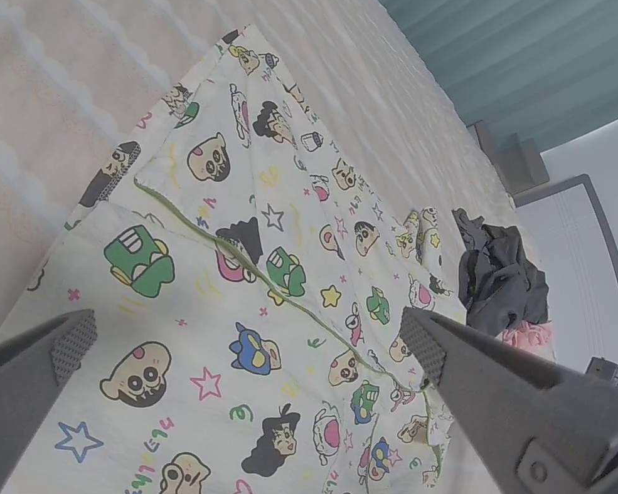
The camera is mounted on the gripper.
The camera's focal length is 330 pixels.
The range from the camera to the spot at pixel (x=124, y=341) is 187 mm.
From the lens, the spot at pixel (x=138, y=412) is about 185 mm away.
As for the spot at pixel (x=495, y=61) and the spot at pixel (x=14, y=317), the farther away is the spot at pixel (x=495, y=61).
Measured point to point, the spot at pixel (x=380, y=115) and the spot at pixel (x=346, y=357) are 451 mm apart.
